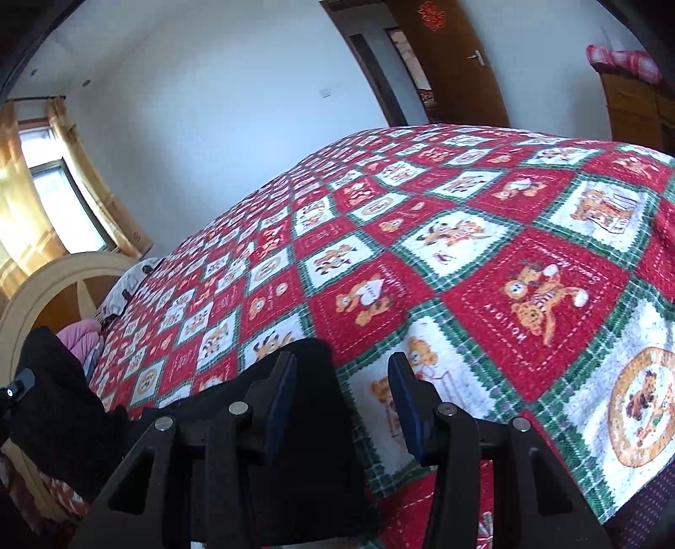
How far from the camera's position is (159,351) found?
37.2 centimetres

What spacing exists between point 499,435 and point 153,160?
2688 millimetres

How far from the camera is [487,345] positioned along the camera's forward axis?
0.123 metres

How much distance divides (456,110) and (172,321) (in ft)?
9.722

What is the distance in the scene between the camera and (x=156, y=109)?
1.442 m

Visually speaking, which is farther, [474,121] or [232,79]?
[474,121]

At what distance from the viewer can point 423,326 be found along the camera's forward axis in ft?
0.503

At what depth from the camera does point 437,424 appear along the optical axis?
70 millimetres

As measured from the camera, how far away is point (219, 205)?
2.112 metres

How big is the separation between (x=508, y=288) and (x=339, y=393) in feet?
0.413

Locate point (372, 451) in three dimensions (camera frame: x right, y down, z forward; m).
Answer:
(0.018, 0.089, 0.124)

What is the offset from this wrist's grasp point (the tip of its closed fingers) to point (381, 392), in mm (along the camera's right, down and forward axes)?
(24, 25, 18)

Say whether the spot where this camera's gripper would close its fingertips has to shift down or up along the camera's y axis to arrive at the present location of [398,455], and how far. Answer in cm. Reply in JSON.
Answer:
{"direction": "down", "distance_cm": 5.0}

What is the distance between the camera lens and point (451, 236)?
20.1 cm

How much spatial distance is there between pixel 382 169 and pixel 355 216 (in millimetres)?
215

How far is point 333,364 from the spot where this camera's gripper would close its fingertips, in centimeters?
5.4

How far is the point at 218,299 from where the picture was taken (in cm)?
41.8

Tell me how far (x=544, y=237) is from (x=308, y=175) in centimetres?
88.5

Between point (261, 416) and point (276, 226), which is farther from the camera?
point (276, 226)

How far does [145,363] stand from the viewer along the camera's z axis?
0.360 m

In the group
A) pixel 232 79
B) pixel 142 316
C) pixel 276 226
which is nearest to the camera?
pixel 276 226

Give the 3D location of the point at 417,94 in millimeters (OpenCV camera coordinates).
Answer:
(1257, -3191, 3202)

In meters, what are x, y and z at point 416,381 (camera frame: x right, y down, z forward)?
(0.029, 0.035, 0.092)

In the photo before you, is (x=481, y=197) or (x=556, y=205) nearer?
(x=556, y=205)

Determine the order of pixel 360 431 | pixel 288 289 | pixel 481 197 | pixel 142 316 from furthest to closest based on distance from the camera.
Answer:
pixel 142 316 > pixel 288 289 > pixel 481 197 > pixel 360 431

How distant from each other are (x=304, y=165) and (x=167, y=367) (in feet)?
3.786

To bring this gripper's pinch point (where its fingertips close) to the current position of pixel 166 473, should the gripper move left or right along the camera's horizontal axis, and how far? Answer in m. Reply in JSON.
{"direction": "left", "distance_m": 0.047}
